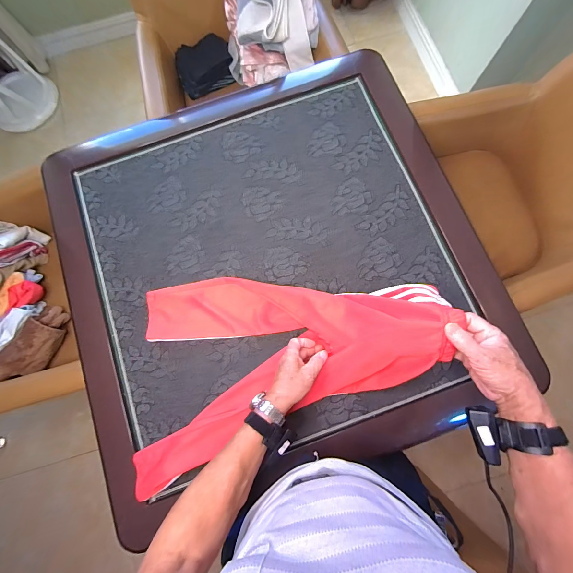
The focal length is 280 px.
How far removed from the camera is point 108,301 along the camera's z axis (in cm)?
65.8

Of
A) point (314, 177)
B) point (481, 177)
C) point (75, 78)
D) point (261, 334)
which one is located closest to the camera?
point (261, 334)

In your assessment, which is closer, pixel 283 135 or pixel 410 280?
pixel 410 280

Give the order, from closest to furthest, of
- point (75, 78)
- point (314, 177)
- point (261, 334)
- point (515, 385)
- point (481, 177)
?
point (515, 385)
point (261, 334)
point (314, 177)
point (481, 177)
point (75, 78)

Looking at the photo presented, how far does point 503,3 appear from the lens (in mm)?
1152

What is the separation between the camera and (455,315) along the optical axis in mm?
433

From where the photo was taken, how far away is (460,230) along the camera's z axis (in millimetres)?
688

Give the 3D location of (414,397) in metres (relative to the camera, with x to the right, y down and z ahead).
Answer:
(0.271, 0.236, 0.596)

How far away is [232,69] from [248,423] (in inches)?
48.42

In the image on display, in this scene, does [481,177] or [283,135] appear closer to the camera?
[283,135]

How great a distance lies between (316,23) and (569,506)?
1280 mm

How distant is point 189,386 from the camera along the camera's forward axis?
2.022 feet

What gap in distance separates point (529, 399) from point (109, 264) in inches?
32.62

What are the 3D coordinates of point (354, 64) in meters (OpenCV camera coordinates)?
(0.184, -0.600, 0.760)

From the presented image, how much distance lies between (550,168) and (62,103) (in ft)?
8.031

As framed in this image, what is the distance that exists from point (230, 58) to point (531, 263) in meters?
1.337

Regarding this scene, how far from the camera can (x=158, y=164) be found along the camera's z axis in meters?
0.721

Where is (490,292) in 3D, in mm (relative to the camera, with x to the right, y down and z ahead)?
(482, 14, 665)

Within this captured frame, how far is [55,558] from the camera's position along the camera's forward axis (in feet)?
4.035

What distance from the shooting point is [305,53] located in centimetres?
95.6

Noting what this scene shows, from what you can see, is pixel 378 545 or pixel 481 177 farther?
pixel 481 177

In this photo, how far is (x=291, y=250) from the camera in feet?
2.187

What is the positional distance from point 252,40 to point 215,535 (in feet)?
4.161
